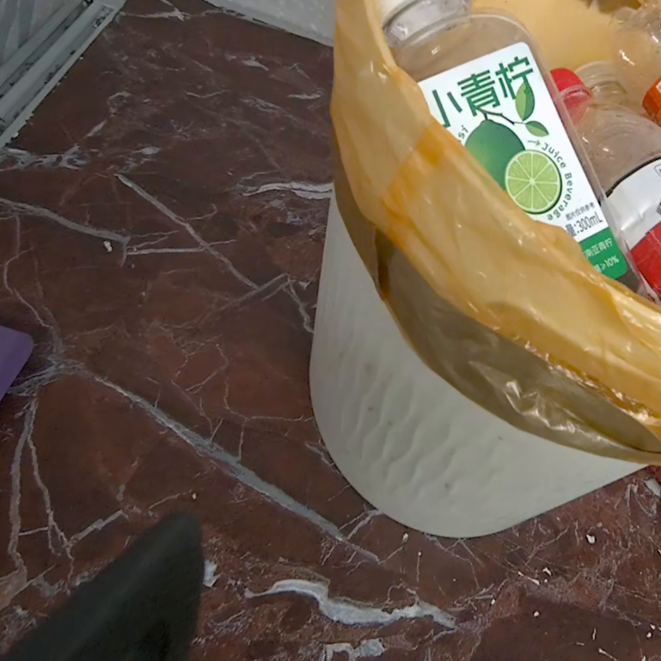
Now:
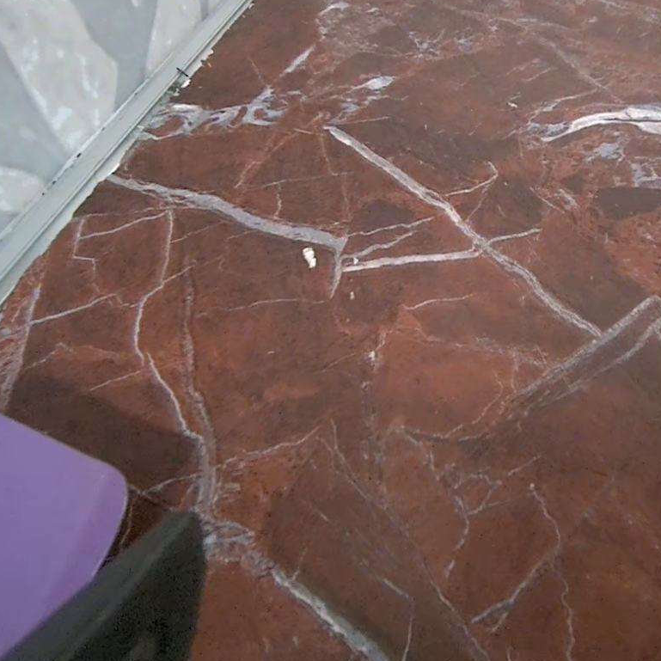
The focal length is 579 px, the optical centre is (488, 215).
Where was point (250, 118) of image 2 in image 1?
[64, 163]
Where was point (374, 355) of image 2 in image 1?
[144, 293]
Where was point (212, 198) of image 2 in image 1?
[44, 209]
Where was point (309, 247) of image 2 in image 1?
[107, 240]
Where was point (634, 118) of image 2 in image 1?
[294, 187]
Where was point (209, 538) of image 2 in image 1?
[61, 366]
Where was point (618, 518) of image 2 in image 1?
[252, 355]
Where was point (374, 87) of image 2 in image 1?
[147, 152]
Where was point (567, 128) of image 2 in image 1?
[257, 189]
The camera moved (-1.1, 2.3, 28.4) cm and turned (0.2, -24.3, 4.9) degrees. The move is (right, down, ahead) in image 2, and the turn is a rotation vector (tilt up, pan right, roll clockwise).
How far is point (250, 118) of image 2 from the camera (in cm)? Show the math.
Match in image 1: (64, 163)
Lens distortion: small
Without the rotation = (64, 163) rotated by (-0.2, 24.3, -4.9) degrees = (364, 195)
Parallax in x = 364 - 250 = 114 px
Pixels from centre = 364 - 488 = -124 px
Depth = (focal length * move right - pixels from centre * move ahead) / parallax = (579 * (-1.1) - (-124) * 28.4) / 114 = (-636.9 - (-3521.6)) / 114 = 2884.7 / 114 = 25.3 cm
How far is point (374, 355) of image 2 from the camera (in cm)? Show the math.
Match in image 1: (144, 293)
Lens distortion: small, but non-square pixels can throw off triangulation
Depth by eye ~ 18.8 cm
